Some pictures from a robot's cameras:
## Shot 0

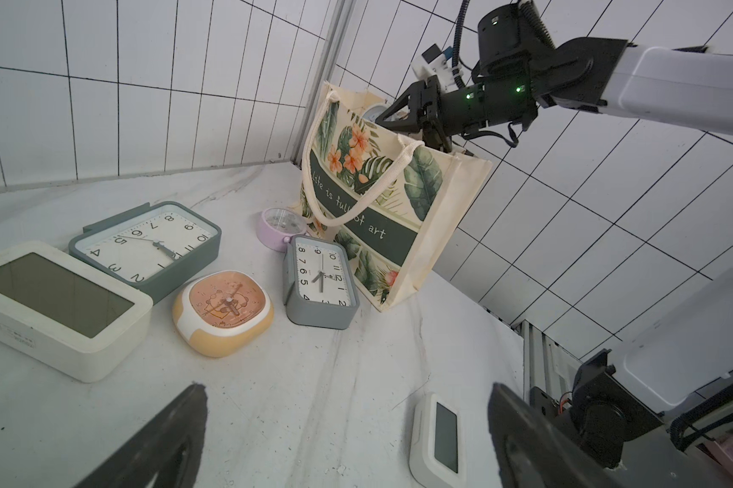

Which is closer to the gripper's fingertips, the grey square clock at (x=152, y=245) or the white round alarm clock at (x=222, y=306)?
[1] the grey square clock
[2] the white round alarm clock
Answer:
2
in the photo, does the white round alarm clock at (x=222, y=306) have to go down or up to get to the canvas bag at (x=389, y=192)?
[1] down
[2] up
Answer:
2
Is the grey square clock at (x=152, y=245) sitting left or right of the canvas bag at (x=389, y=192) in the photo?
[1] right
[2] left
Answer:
2
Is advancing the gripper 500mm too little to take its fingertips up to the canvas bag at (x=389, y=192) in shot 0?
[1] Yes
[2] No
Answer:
2
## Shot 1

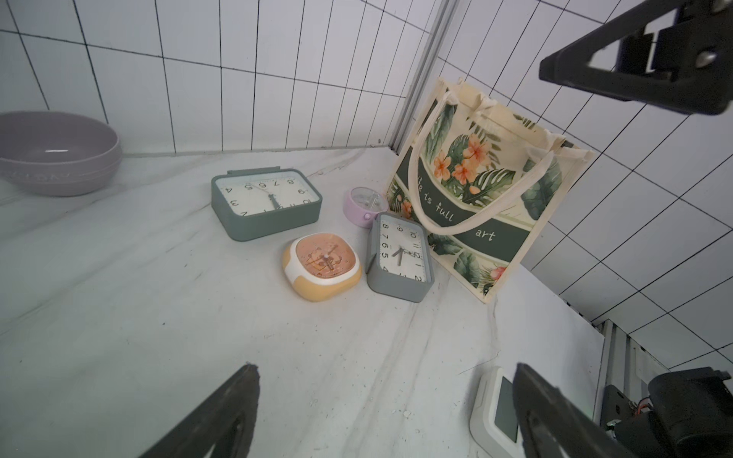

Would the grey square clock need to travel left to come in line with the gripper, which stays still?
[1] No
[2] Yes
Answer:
2
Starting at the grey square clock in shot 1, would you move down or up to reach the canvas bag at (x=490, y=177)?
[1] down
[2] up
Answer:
2
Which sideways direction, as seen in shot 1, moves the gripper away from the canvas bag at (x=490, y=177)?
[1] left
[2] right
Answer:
1
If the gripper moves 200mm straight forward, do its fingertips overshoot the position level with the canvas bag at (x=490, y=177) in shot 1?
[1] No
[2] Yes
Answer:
1
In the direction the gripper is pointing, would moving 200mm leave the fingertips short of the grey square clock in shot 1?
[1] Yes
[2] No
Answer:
1
